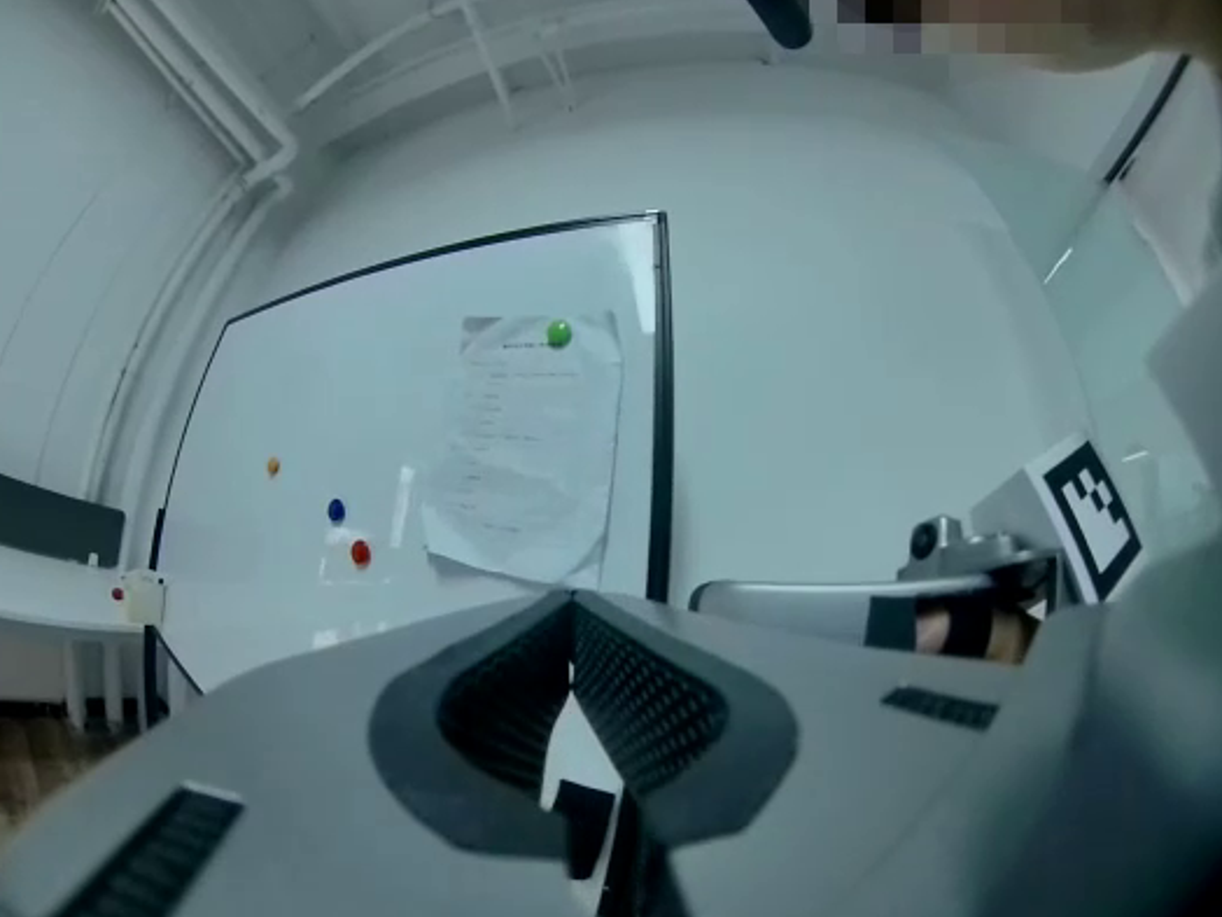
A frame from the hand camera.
The length of the sheet is what?
Looks like 11.9 inches.
Estimate how far the sheet at pixel x=518, y=451 lies from the green magnet at pixel x=558, y=334 in the physical scene.
About 5.8 inches, straight-line.
I'd like the distance from the camera to the green magnet.
The camera is 16.2 inches from the green magnet.
